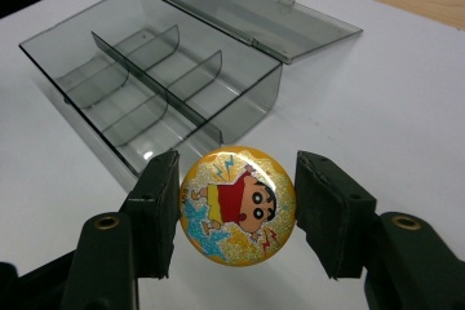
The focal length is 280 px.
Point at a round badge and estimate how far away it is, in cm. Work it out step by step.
Position in the image: (238, 207)
Opposite edges: (238, 146), (238, 265)
Span in the image = 265 - 146 = 119 px
Physical span ~ 3.8 cm
Depth = focal length * physical span / span in the image = 280 * 3.8 / 119 = 8.9 cm
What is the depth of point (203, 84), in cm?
24.1
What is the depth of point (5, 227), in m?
0.191
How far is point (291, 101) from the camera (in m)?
0.229
